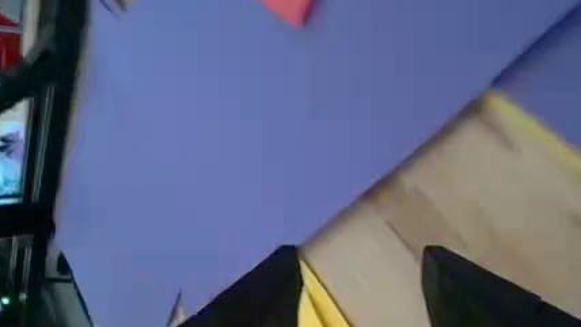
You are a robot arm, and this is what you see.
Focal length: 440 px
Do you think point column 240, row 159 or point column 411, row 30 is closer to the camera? point column 411, row 30
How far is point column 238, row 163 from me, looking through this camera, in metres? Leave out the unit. 0.259
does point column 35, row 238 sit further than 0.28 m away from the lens Yes.
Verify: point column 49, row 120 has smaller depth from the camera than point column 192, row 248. No.
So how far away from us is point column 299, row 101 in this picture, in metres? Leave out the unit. 0.217
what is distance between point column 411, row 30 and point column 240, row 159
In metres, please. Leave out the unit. 0.126
